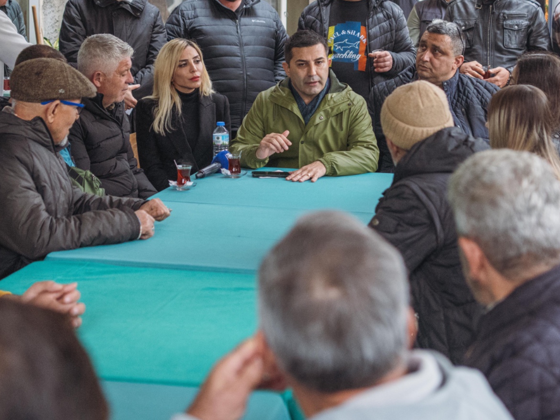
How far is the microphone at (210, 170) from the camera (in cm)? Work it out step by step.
Edges: (195, 176), (221, 164)
Physical size across the view ≈ 15.6 cm
Apparent size = √((221 - 195)² + (176 - 164)²) = 29 px
Focal length ≈ 750 px
Depth = focal length · physical size / apparent size = 750 · 15.6 / 29 = 403.4 cm
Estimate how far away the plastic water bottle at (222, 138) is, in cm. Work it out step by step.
Edges: (217, 121), (217, 154)
Physical size across the view ≈ 19.0 cm
Apparent size = 154 - 121 = 33 px
Depth = focal length · physical size / apparent size = 750 · 19.0 / 33 = 431.8 cm
